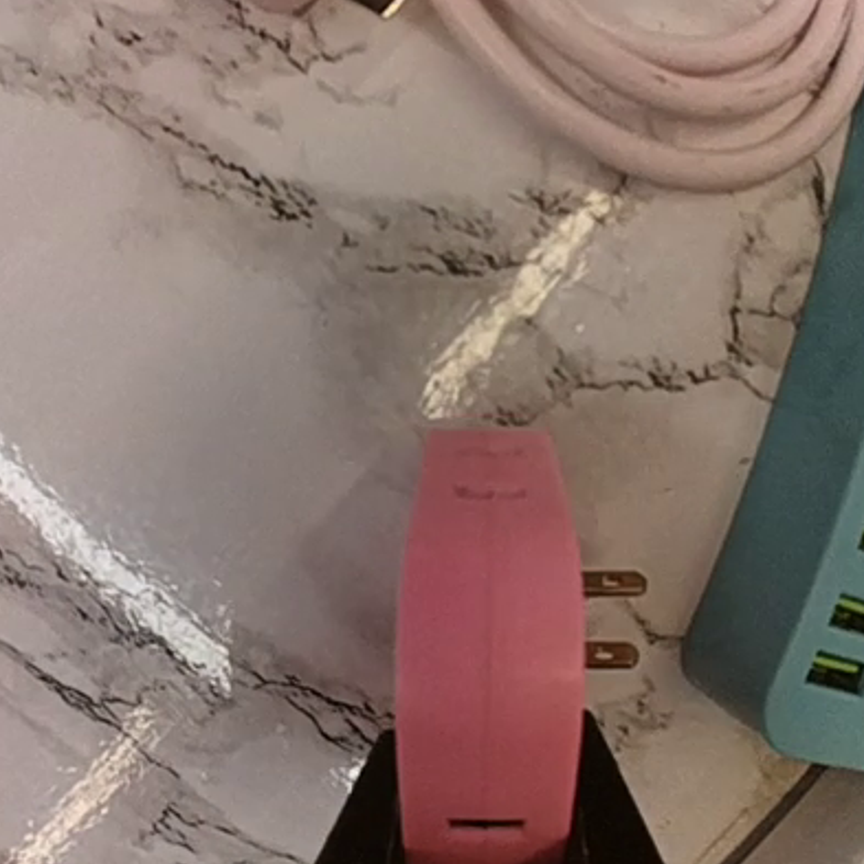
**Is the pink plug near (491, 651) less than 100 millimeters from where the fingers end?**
yes

